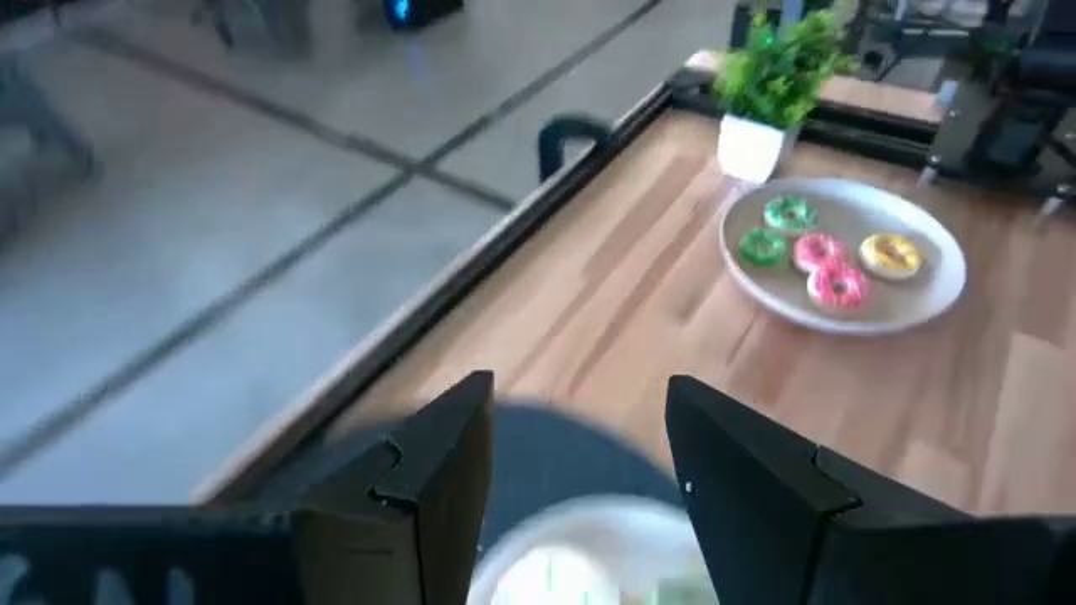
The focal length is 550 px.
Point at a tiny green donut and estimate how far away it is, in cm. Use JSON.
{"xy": [764, 246], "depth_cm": 50.2}
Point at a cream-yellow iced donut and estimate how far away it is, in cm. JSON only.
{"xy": [891, 257], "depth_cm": 48.0}
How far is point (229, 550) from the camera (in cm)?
3.4
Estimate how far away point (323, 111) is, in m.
2.741
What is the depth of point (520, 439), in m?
0.409
